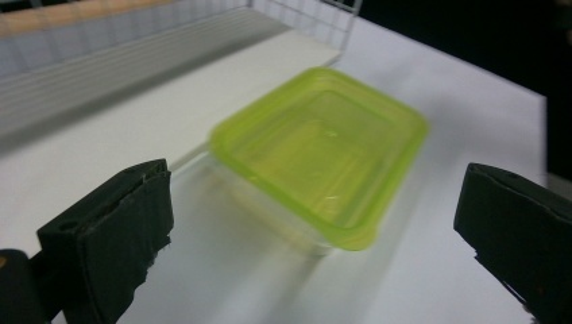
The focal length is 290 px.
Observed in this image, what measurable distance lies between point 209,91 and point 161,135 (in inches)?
2.75

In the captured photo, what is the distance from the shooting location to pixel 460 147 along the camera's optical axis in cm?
29.9

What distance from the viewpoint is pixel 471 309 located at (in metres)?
0.182

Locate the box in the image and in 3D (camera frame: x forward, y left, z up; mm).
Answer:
(324, 155), at (253, -33, 6)

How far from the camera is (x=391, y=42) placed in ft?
1.518

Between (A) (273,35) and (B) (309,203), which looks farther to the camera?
(A) (273,35)

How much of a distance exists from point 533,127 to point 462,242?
24.4 centimetres

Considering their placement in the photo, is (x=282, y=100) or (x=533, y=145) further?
(x=533, y=145)

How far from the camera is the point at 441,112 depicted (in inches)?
13.41

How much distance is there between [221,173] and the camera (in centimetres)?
22.1

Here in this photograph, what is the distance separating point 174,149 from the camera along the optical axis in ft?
0.689

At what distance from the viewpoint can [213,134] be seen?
178mm

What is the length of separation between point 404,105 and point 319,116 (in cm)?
8.2

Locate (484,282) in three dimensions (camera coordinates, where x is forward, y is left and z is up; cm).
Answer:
(19.6, -13.4, -8.1)

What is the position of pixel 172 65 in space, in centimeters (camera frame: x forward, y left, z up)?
(28.2, 11.0, 9.3)

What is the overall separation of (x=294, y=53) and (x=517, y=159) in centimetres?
26.7

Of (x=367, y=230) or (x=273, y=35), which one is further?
(x=273, y=35)

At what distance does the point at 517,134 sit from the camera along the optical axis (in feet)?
1.107
